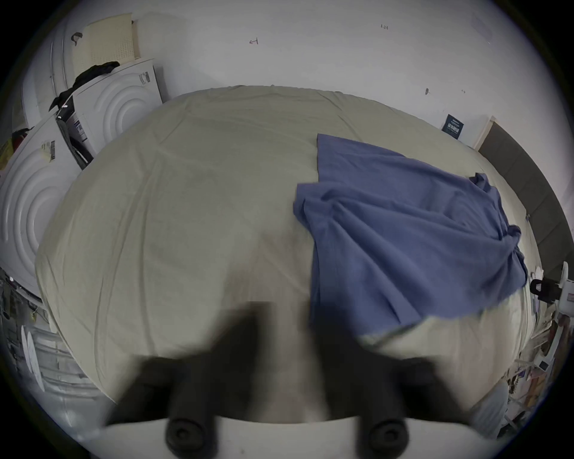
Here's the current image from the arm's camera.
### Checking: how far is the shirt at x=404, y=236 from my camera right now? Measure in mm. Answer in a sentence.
The distance between the camera and the shirt at x=404, y=236 comes out to 170 millimetres.

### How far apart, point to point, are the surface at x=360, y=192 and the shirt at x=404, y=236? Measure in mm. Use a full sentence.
The shirt at x=404, y=236 lies at a distance from the surface at x=360, y=192 of about 76 millimetres.

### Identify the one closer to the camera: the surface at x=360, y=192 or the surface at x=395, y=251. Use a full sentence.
Of the surface at x=395, y=251 and the surface at x=360, y=192, the one nearer the lens is the surface at x=395, y=251.

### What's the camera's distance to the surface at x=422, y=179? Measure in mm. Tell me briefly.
The surface at x=422, y=179 sits 248 millimetres from the camera.

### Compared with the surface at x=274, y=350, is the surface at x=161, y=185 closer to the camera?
no

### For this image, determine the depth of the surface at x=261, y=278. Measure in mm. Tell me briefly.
The surface at x=261, y=278 sits 154 millimetres from the camera.

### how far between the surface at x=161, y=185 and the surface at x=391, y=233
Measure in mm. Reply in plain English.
Straight-line distance, the surface at x=161, y=185 to the surface at x=391, y=233: 331 millimetres.

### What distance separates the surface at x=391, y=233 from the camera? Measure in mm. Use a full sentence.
The distance from the camera to the surface at x=391, y=233 is 170 millimetres.

